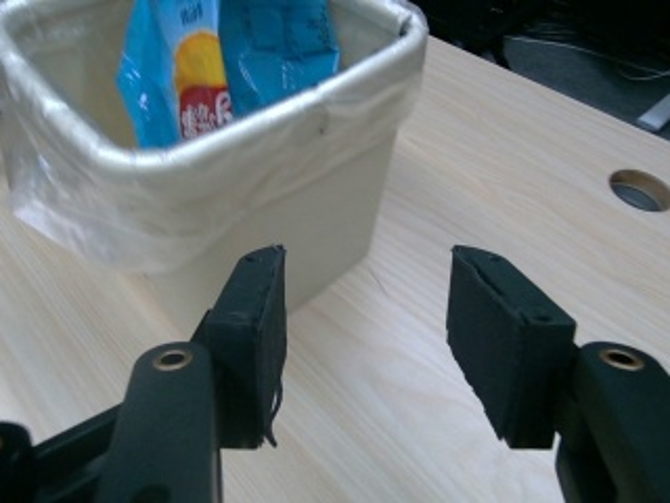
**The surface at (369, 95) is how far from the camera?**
18.5 cm from the camera.

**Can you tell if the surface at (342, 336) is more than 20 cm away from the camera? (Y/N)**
Y

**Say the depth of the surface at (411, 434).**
The depth is 23.9 cm.

